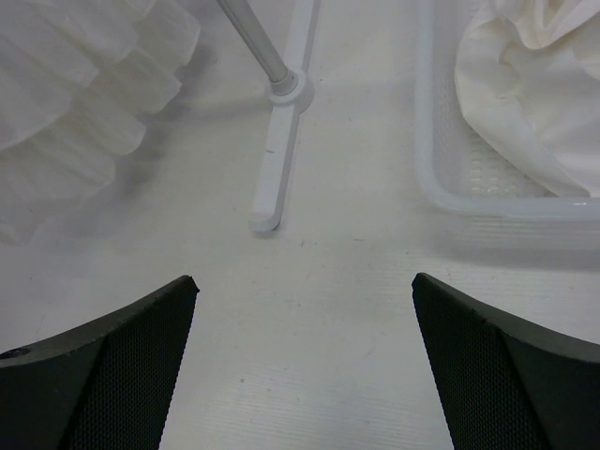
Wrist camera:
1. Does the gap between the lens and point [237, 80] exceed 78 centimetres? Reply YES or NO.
NO
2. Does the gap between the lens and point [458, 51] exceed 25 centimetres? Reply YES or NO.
YES
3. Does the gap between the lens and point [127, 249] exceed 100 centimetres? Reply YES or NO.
NO
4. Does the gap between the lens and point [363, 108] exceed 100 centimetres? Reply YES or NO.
NO
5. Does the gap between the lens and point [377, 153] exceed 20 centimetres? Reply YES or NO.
YES
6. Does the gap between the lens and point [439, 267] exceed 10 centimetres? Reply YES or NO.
YES
